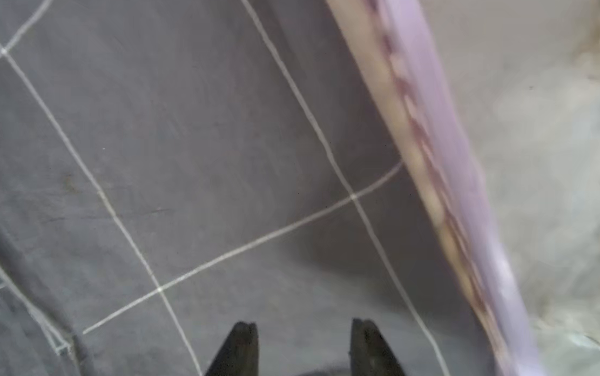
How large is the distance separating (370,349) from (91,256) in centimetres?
10.7

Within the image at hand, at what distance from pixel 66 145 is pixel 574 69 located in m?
0.20

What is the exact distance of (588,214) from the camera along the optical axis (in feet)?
0.53

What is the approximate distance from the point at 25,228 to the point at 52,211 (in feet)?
0.05

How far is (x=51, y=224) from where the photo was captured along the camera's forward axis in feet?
0.45

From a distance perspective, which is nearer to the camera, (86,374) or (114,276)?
(114,276)

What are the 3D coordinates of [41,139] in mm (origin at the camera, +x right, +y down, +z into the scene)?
(-86, -16, 121)

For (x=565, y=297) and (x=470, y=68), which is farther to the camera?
(x=565, y=297)

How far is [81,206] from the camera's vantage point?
0.13m

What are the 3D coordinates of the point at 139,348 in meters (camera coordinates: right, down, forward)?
(-0.063, 0.058, 0.155)

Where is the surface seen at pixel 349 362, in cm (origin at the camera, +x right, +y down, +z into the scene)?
(2.0, 6.6, 16.1)

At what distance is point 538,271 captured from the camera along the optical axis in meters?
0.17

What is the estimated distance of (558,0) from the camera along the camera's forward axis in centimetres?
13.7

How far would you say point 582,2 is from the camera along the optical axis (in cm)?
13.6

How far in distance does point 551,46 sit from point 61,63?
182 millimetres

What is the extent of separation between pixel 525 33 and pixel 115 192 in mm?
169

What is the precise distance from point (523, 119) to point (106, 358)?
7.82 inches

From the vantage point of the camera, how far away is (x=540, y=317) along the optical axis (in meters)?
0.18

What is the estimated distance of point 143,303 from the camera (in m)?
0.14

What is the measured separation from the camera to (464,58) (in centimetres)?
15.2

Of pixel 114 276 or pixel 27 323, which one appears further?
pixel 27 323
